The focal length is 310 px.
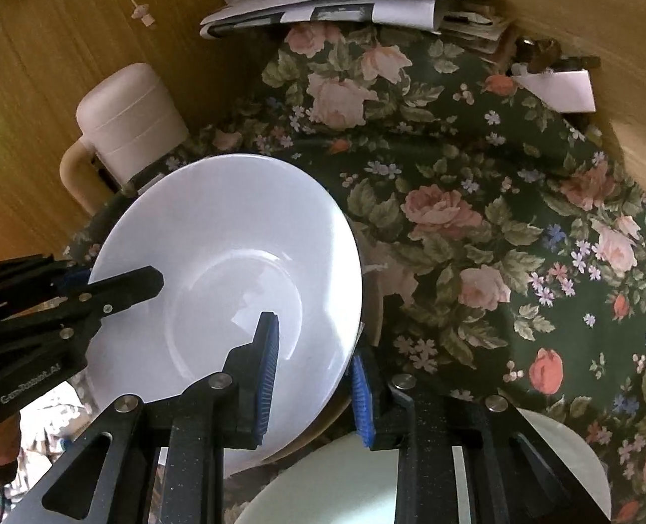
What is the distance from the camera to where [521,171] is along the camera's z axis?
219mm

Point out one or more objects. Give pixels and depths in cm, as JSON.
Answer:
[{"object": "white jug", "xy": [129, 118], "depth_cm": 18.1}, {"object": "white bowl", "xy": [224, 227], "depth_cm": 16.3}, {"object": "pale plate", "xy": [339, 491], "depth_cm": 11.4}]

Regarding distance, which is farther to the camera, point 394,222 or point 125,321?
point 394,222

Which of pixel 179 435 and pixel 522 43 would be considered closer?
pixel 179 435

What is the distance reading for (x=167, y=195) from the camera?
15.0cm

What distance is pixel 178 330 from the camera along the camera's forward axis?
161 millimetres

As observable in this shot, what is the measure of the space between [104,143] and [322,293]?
20.9cm

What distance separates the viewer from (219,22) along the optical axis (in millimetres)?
196

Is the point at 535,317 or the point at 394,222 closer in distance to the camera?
the point at 535,317

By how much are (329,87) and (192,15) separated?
17.7 cm

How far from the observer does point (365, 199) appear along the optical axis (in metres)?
0.232

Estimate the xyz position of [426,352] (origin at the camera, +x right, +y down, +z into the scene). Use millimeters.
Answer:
(59, 52, 165)

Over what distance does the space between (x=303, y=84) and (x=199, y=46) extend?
0.442ft

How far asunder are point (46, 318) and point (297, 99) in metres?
0.247

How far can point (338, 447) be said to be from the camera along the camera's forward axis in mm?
114

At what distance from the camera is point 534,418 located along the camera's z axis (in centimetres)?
10.3

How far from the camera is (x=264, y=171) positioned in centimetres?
13.8

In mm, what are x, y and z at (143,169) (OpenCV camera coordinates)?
(-148, -76, 215)
